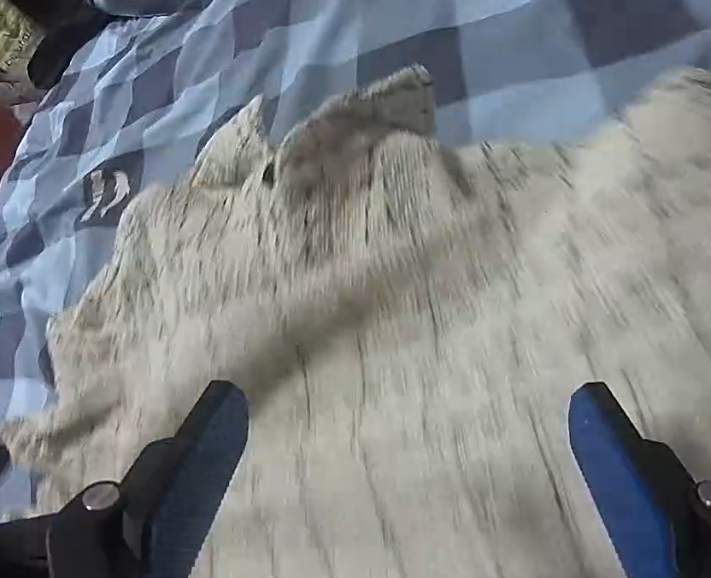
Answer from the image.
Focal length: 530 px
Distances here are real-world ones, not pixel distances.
Euclidean the spot at (x=268, y=39)–the spot at (x=127, y=492): 42.5 cm
direct distance the spot at (x=366, y=231)–the spot at (x=19, y=356): 41.4 cm
viewer distance to the spot at (x=268, y=39): 42.1 cm
shallower of the spot at (x=366, y=231) and the spot at (x=396, y=66): The spot at (x=366, y=231)
farther-by the spot at (x=20, y=38) vs the spot at (x=19, y=356): 64.5 cm
the spot at (x=127, y=492) distance from lens: 8.0 cm
distance from camera to the spot at (x=645, y=4): 26.3 cm
